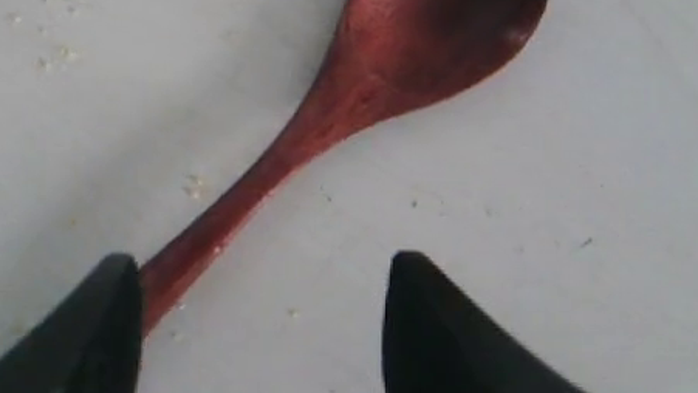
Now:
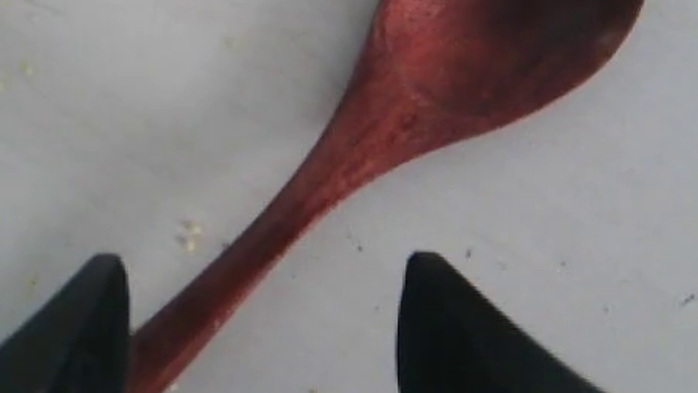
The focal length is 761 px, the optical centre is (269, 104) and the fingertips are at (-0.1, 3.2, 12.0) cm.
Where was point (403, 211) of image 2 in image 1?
[362, 168]
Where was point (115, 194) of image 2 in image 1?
[136, 153]
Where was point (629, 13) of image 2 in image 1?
[534, 16]
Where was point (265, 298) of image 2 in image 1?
[253, 235]
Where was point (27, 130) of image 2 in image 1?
[66, 101]
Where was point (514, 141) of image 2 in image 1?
[448, 112]
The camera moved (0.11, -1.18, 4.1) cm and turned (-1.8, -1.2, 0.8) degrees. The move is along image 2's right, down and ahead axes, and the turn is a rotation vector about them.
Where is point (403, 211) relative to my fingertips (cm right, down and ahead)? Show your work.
In image 1: (362, 168)
Lens distortion: small
With the camera's turn undone = (362, 168) rotated by (1.8, 1.2, -0.8) degrees = (379, 143)
Disparity in y = 143 - 211 = -68 px
Pixels from centre = 143 - 104 = 39 px
Depth = (focal length * move down - pixels from centre * move ahead) / disparity = (761 * (-1.18) - 39 * 4.1) / (-68) = (-897.98 - 159.9) / (-68) = -1057.88 / (-68) = 15.6 cm
Right of the camera = (x - centre x) * depth / focal length = (403 - 269) * 15.6 / 761 = 2.7 cm
Down from the camera = (y - centre y) * depth / focal length = (211 - 104) * 15.6 / 761 = 2.2 cm
From the fingertips = (right, down, depth) - fingertips = (2.7, 2.2, 15.6) - (-0.1, 3.2, 12.0) = (2.8, -1.0, 3.6) cm
Is that point where the fingertips would close? no
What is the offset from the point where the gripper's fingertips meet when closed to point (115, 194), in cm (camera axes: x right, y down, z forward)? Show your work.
In image 1: (136, 153)
Lens distortion: small
With the camera's turn undone = (136, 153) rotated by (1.8, 1.2, -0.8) degrees = (153, 131)
Disparity in y = 131 - 194 = -63 px
Pixels from centre = 131 - 104 = 27 px
Depth = (focal length * move down - pixels from centre * move ahead) / disparity = (761 * (-1.18) - 27 * 4.1) / (-63) = (-897.98 - 110.7) / (-63) = -1008.68 / (-63) = 16.0 cm
Right of the camera = (x - centre x) * depth / focal length = (115 - 269) * 16.0 / 761 = -3.2 cm
Down from the camera = (y - centre y) * depth / focal length = (194 - 104) * 16.0 / 761 = 1.9 cm
From the fingertips = (right, down, depth) - fingertips = (-3.2, 1.9, 16.0) - (-0.1, 3.2, 12.0) = (-3.1, -1.3, 4.0) cm
Is that point where the fingertips would close? no
